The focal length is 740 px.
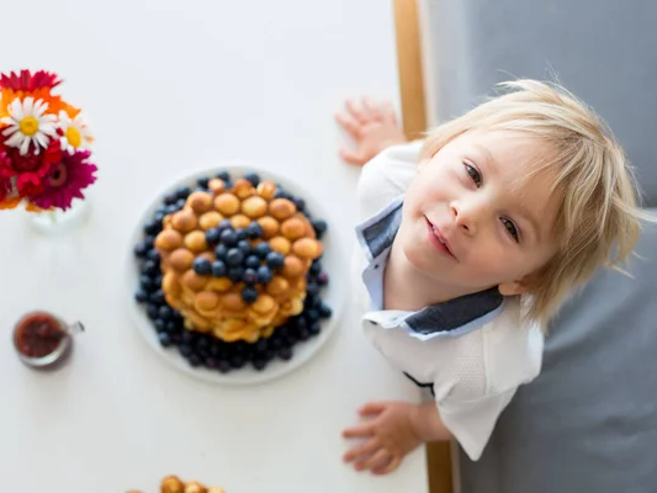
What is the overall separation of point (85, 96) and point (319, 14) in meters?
0.37

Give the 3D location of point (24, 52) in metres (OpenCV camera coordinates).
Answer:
(-0.44, -0.28, 1.07)

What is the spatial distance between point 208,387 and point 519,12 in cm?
74

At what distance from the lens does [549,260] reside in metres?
0.80

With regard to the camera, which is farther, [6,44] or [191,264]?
[6,44]

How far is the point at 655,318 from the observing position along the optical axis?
106cm

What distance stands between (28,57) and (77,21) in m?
0.09

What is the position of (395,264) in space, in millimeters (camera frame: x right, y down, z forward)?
(85, 23, 941)

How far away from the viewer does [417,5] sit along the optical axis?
1.44 m

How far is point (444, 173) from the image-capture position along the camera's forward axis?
2.56 ft

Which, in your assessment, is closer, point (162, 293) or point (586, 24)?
point (162, 293)

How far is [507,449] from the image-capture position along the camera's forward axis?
101 cm

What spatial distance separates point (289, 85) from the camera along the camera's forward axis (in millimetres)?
1090

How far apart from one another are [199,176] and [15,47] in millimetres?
341

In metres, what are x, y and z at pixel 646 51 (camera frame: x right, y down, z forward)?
(0.50, -0.31, 1.15)

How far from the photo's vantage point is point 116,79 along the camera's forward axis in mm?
1073

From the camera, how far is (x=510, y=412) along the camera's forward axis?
3.35 feet

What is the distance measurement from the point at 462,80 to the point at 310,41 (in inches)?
9.7

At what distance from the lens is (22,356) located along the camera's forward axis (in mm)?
966

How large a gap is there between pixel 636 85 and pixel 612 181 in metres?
0.46
